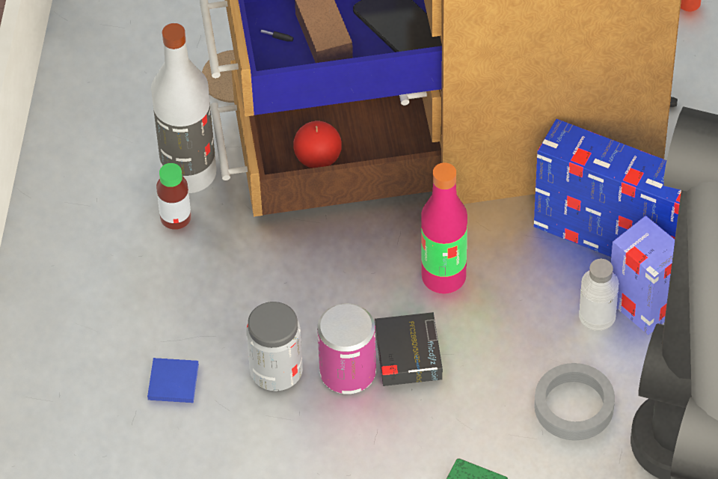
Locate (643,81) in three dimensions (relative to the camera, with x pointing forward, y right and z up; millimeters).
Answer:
(3884, 373, 207)

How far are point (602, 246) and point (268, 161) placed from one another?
475mm

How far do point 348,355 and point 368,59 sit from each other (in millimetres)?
378

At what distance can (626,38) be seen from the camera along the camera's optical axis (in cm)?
380.5

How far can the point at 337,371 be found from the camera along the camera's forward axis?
12.546 feet

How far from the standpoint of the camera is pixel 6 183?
4027mm

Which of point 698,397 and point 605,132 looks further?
point 605,132

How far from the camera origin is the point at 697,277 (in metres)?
3.32

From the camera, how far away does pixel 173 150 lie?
13.081 ft

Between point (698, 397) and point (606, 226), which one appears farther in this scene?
point (606, 226)

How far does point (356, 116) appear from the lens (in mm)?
4115

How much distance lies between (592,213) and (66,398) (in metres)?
0.73

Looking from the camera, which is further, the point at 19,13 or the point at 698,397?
the point at 19,13

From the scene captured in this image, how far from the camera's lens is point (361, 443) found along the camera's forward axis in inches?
150.61

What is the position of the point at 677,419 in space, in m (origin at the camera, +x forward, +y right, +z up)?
(3.704, 0.398, -0.225)

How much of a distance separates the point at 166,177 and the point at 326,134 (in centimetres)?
23.2

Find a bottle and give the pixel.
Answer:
(598, 296)

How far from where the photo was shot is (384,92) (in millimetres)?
3848
